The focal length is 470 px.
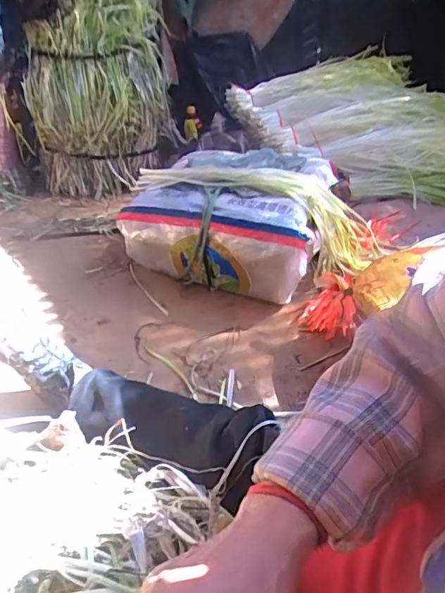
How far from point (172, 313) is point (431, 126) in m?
1.002

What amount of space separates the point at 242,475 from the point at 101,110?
1314 millimetres

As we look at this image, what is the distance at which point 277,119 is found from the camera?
61.90 inches

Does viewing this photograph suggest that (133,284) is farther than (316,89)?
No

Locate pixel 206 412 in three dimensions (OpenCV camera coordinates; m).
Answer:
(-0.020, 0.146, 0.592)

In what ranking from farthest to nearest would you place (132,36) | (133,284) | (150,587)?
1. (132,36)
2. (133,284)
3. (150,587)

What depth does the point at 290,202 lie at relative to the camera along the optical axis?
36.54 inches

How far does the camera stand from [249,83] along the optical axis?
1749 mm

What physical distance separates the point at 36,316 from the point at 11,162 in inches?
29.35

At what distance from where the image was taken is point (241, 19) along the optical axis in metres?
1.683

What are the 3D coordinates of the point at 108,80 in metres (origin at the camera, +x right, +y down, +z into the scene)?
(-0.353, -0.670, 1.459)

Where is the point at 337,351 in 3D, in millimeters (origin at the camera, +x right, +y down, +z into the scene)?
(218, 103, 890)

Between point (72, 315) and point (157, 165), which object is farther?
point (157, 165)

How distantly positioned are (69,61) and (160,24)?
0.350 metres

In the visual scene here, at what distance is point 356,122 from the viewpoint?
1466 mm

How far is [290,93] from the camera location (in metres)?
1.711

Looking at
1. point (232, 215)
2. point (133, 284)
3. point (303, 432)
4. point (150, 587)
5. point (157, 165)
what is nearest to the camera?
point (150, 587)

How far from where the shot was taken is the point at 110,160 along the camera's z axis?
151.4cm

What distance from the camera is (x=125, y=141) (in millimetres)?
1509

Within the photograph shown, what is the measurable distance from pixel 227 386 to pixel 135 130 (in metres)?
1.027

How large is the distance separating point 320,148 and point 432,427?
120.2 centimetres

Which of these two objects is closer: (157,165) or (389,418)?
(389,418)

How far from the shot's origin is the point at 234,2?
65.11 inches
